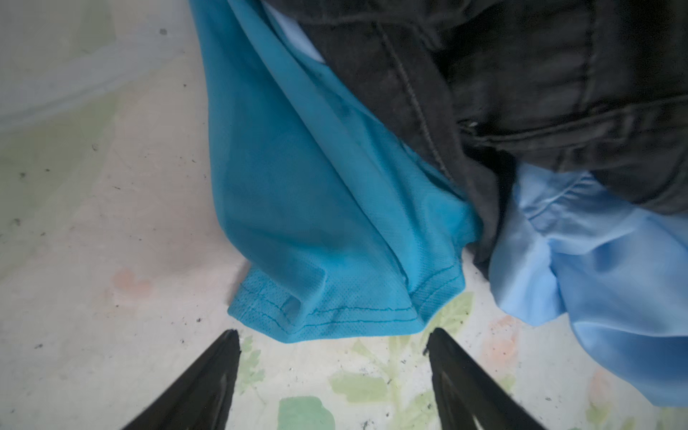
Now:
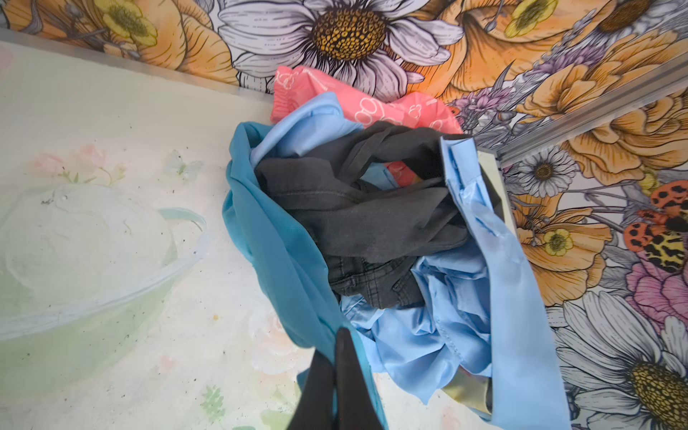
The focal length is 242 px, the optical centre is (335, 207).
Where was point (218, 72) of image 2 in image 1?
out of view
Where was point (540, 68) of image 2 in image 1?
out of view
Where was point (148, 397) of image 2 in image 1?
[99, 350]
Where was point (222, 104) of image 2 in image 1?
out of view
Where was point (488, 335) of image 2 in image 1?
out of view
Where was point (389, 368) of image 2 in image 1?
[585, 328]
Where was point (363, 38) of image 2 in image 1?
out of view
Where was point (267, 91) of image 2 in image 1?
out of view
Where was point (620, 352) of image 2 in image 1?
out of view
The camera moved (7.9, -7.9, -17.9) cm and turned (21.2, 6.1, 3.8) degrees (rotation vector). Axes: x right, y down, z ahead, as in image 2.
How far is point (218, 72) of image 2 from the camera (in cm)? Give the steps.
Same point in image 1: out of view, so can't triangulate
Depth by eye ≈ 38.6 cm
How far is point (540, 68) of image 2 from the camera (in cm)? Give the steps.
Same point in image 1: out of view, so can't triangulate
Depth by eye ≈ 42.7 cm
